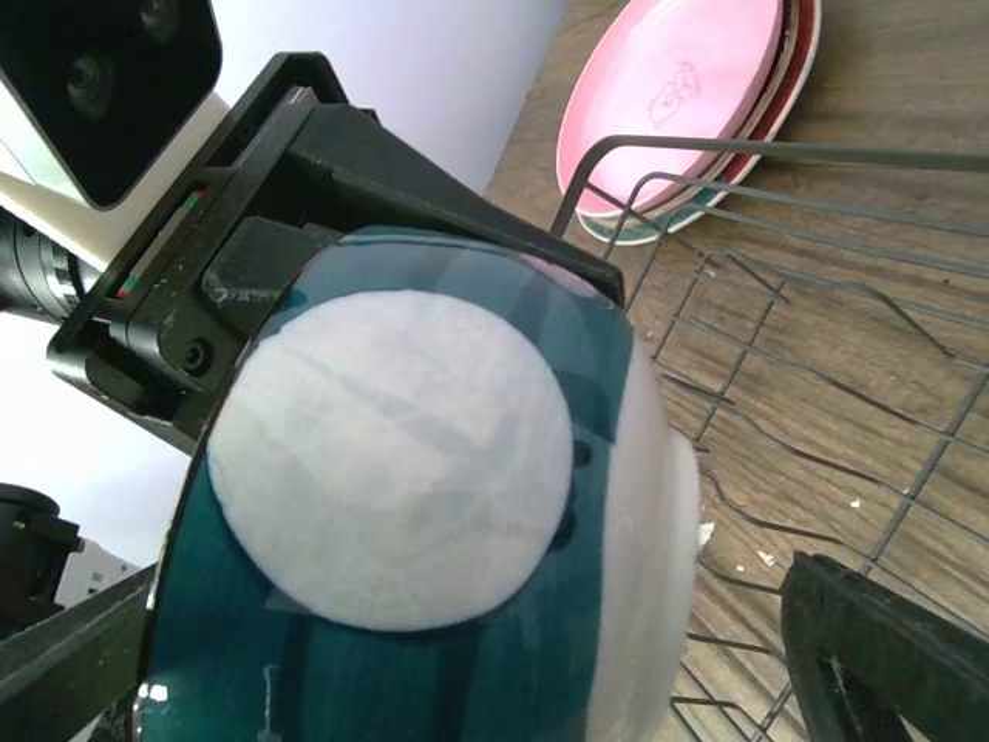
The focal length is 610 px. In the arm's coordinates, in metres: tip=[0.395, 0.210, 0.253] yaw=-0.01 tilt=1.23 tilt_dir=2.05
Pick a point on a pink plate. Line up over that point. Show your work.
Pink plate: pixel (677, 68)
Spot straight below the gripper: right of the image
Gap right in the image: about -0.051 m
Gap up in the image: about 0.398 m
Image right, in the arm's axes = (cos(yaw), sin(yaw)) = (cos(-0.01), sin(-0.01)) = (1.000, -0.010)
Image up, in the arm's axes = (-sin(yaw), cos(yaw)) = (0.010, 1.000)
Move = gap right * image right + gap up * image up = -0.051 * (1.000, -0.010) + 0.398 * (0.010, 1.000) = (-0.047, 0.399) m
Goal = tip + move = (0.395, 0.210) + (-0.047, 0.399) = (0.348, 0.609) m
Length of the move = sqrt((-0.047)^2 + 0.399^2) = 0.402 m
Already lined up (within 0.02 m)? 0.402 >= 0.02, so no
